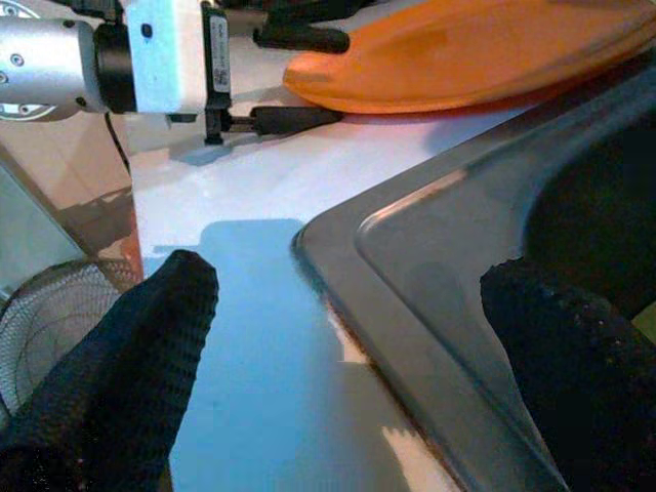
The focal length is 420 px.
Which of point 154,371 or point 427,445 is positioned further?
point 427,445

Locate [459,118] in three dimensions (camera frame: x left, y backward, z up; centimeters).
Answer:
(-7.6, -23.5, 6.9)

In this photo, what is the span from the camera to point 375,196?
0.195 meters

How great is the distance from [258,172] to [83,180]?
0.739 meters

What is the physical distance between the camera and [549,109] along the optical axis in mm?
211

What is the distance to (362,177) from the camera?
0.216 meters

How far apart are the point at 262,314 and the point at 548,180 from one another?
0.458 ft

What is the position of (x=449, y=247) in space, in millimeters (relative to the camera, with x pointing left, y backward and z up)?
(-46, -155, -3)

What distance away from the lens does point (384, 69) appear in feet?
0.993

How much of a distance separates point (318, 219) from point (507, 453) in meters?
0.124

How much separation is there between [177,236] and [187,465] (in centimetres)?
13.2

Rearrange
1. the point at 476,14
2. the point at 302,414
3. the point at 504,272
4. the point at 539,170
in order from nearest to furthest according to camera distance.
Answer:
the point at 504,272 < the point at 302,414 < the point at 539,170 < the point at 476,14

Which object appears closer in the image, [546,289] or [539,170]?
[546,289]

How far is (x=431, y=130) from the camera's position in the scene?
0.233 m

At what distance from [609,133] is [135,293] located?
22.2 centimetres

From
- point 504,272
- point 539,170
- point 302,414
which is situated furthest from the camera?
point 539,170

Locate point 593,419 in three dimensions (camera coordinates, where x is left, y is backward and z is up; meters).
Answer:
(-0.042, -0.064, -0.028)

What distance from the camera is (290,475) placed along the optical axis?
11.2 centimetres

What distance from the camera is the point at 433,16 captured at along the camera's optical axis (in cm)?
33.5

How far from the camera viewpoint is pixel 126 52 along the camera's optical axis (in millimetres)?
207

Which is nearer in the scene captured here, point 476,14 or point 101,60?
point 101,60

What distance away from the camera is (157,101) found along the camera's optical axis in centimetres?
20.5

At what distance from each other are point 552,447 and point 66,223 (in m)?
1.007
